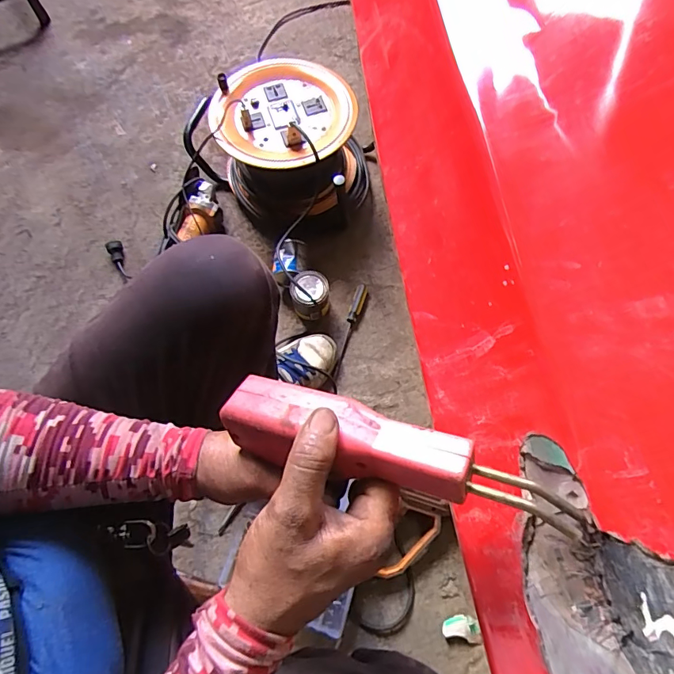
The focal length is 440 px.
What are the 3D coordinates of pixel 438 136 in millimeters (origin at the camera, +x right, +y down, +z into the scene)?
(79, -156, 341)

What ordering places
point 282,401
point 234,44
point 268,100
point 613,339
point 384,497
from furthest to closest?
point 234,44 > point 268,100 > point 282,401 > point 384,497 > point 613,339

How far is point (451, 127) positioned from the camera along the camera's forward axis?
329 mm

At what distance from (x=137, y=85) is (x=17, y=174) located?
408 mm

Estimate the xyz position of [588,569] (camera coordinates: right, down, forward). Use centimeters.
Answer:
(13.9, 12.9, 24.8)

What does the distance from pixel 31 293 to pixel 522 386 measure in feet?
3.40

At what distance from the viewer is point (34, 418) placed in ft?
1.12

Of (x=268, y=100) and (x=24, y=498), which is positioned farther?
(x=268, y=100)

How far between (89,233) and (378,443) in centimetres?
99.6

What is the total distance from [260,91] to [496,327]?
855 millimetres

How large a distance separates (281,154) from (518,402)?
0.72 meters

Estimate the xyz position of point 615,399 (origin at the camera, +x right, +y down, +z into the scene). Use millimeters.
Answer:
(149, 33, 237)

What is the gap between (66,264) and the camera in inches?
38.71

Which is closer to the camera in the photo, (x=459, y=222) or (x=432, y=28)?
(x=459, y=222)

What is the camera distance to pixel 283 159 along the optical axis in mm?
839

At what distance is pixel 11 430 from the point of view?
0.33 meters

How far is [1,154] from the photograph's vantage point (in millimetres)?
1151

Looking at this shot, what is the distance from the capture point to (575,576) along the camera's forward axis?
0.827 ft

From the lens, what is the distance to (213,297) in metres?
0.38

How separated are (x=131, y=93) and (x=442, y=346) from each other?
1.31 m

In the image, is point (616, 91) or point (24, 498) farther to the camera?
point (24, 498)

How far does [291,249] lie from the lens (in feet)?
2.93

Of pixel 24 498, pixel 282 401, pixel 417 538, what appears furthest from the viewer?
pixel 417 538
